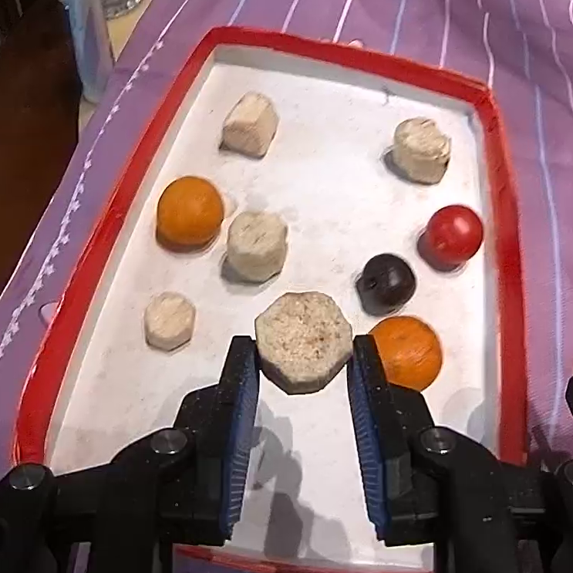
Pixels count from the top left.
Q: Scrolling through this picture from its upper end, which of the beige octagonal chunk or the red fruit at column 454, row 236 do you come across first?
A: The red fruit
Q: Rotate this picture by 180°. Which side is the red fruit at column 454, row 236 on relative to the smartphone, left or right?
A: Left
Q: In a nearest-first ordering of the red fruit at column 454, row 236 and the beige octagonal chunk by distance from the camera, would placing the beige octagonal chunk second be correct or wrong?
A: Wrong
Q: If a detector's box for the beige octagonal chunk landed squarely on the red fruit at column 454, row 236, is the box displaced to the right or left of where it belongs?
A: Right
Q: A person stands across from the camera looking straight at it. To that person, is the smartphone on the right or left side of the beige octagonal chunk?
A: Right
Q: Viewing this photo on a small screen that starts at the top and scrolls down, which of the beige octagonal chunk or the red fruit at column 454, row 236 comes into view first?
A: The red fruit
